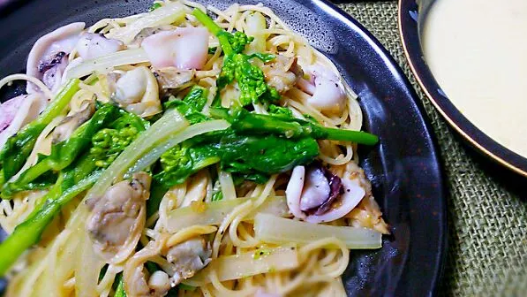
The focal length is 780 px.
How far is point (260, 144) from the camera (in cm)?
35.9
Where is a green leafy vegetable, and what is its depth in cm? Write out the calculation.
Pixel: (289, 127)
Edges: (211, 113), (377, 140)
Span in pixels = sqrt((377 - 211)**2 + (140 - 113)**2) = 168 px
True span ~ 7.7 cm
Distance = focal length * true span / span in pixels = 780 * 7.7 / 168 = 35.8 cm
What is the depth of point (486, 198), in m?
0.386
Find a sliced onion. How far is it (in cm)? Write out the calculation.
Pixel: (312, 232)
Edges: (254, 226), (381, 239)
Span in pixels = sqrt((381 - 254)**2 + (239 - 226)**2) = 128 px
True span ~ 5.8 cm
Distance = focal length * true span / span in pixels = 780 * 5.8 / 128 = 35.3 cm
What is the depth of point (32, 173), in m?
0.352
